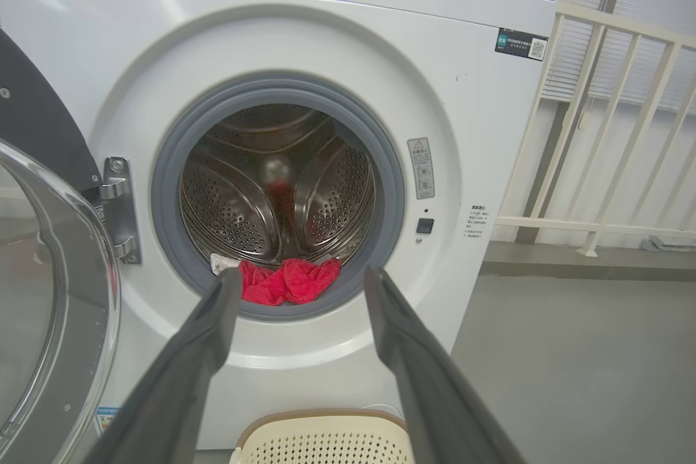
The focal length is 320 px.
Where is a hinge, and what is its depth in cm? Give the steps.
Position in the image: (116, 205)
Edge pixels: (109, 158), (121, 260)
Size in pixels = sqrt((121 - 109)^2 + (260 - 158)^2) = 103 px
Real size: about 11.7 cm
Distance from the camera = focal length * real size / size in pixels = 320 * 11.7 / 103 = 36.3 cm
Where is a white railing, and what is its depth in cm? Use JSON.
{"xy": [620, 223], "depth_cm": 142.8}
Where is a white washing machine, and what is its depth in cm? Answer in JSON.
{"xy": [354, 102], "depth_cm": 35.0}
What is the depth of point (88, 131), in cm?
31.8
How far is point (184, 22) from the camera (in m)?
0.29
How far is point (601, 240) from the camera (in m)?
1.46
